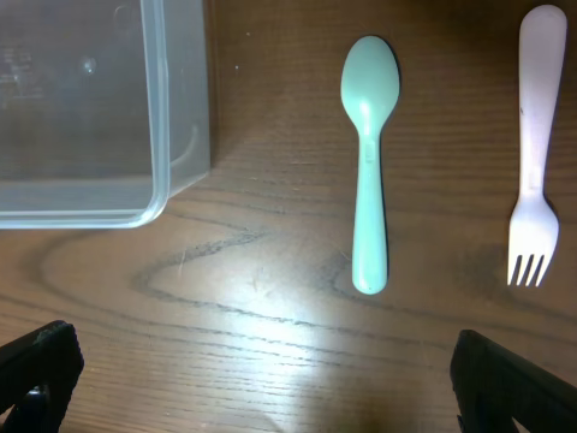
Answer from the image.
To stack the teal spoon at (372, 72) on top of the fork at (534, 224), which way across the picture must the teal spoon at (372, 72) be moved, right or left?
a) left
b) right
b

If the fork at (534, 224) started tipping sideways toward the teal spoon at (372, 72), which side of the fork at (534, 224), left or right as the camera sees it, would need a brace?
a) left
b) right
a

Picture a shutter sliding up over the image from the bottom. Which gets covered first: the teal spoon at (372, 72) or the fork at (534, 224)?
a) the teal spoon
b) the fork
b

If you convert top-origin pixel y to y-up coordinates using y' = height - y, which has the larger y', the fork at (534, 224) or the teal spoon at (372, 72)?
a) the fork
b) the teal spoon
b

